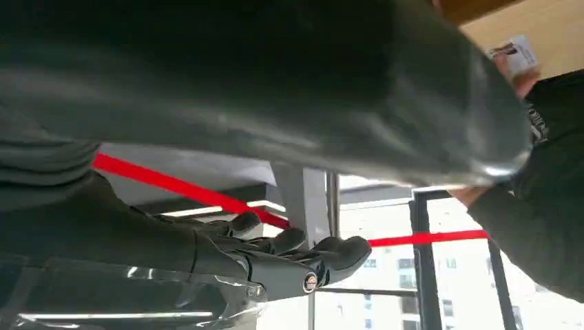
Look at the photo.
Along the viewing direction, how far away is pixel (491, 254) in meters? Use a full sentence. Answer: Relative to the camera, pixel (491, 254) sits at a depth of 2.55 meters.
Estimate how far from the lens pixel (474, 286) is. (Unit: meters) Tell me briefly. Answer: The distance from the camera to pixel (474, 286) is 2.54 meters.
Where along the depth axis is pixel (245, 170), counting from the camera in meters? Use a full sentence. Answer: The distance between the camera and pixel (245, 170) comes out to 2.91 meters.
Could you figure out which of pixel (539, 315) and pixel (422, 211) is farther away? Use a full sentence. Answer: From the camera's viewpoint, the farther of pixel (539, 315) and pixel (422, 211) is pixel (422, 211).
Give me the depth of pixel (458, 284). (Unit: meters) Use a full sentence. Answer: The distance between the camera and pixel (458, 284) comes out to 2.59 meters.
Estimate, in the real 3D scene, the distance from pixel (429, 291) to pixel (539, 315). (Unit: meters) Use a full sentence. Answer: In the real scene, pixel (429, 291) and pixel (539, 315) are separated by 0.77 meters, point to point.
